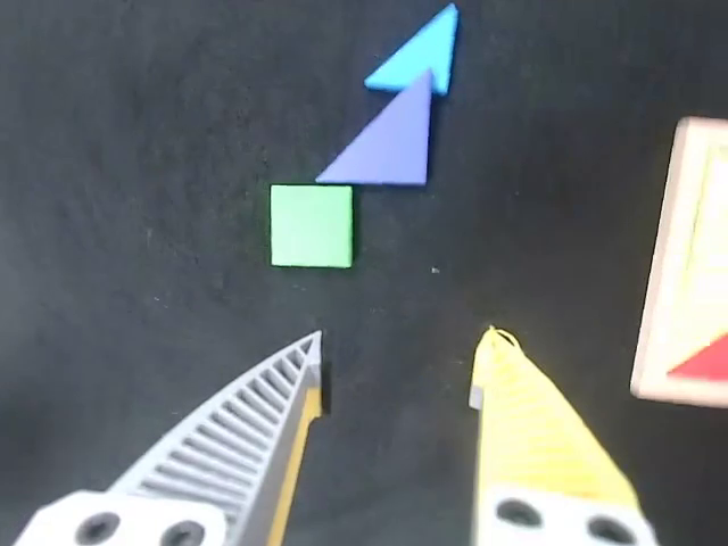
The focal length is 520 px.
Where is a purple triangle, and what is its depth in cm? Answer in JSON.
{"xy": [390, 146], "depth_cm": 21.9}
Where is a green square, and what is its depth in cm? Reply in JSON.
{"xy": [312, 226], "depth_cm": 22.3}
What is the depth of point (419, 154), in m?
0.219
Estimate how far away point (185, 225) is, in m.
0.238
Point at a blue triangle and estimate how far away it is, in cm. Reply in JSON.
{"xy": [421, 55], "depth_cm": 21.5}
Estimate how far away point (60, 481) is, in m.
0.262
